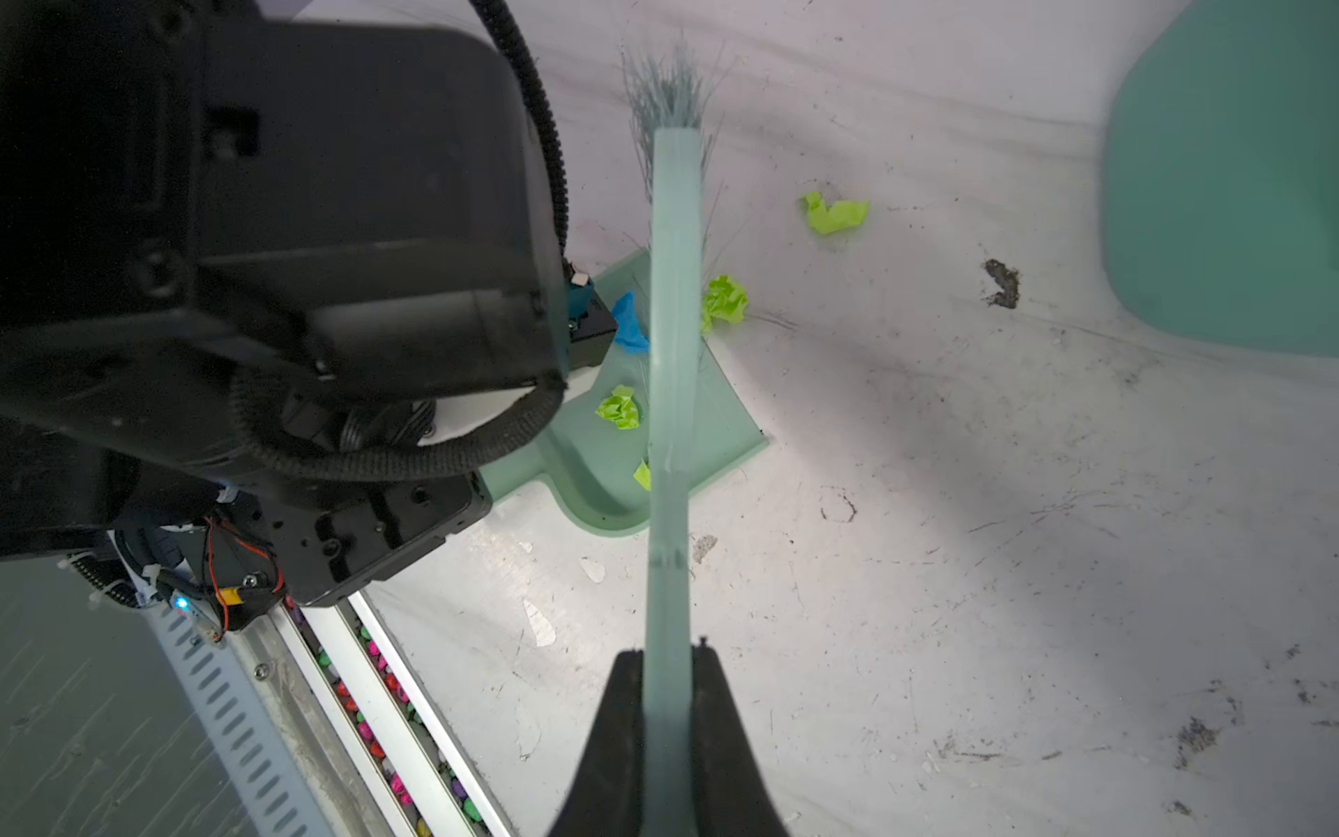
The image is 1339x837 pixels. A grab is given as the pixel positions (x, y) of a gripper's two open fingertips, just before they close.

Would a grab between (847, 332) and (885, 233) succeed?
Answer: No

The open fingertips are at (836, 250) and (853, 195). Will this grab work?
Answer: Yes

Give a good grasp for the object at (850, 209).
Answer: [[824, 250], [842, 191]]

